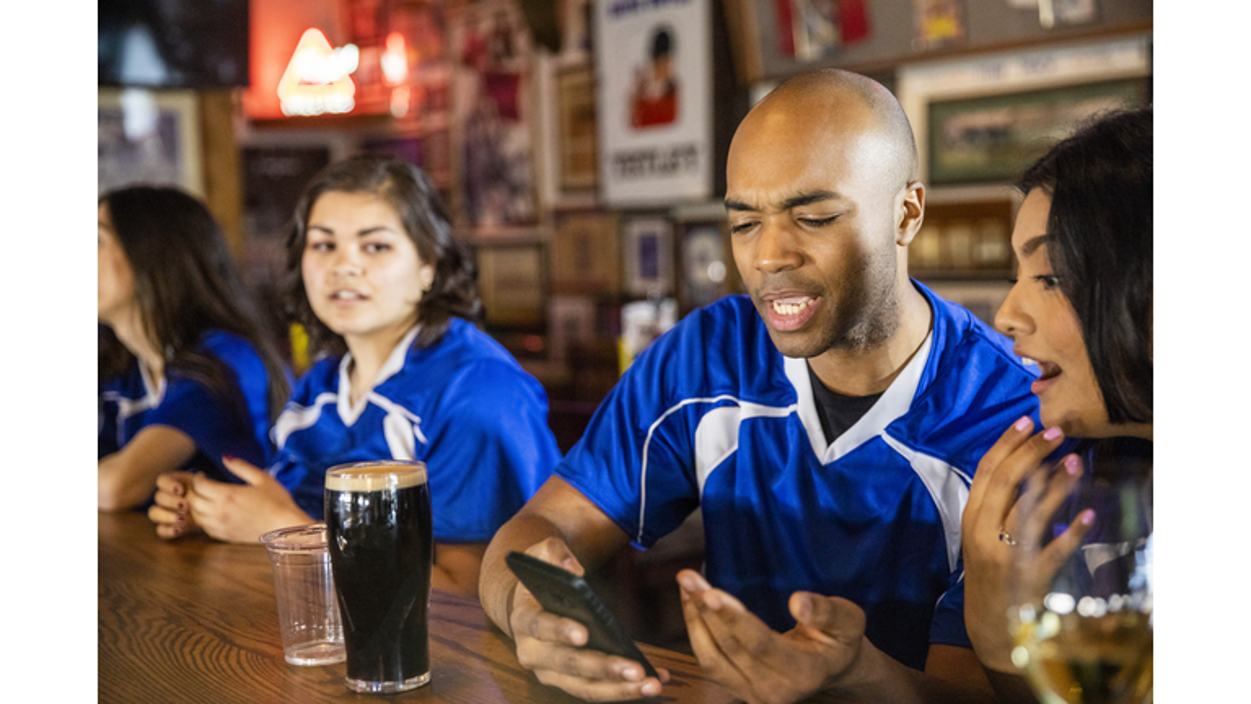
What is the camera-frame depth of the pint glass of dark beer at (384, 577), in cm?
103.5
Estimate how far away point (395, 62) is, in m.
5.180
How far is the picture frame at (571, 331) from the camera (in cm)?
483.2
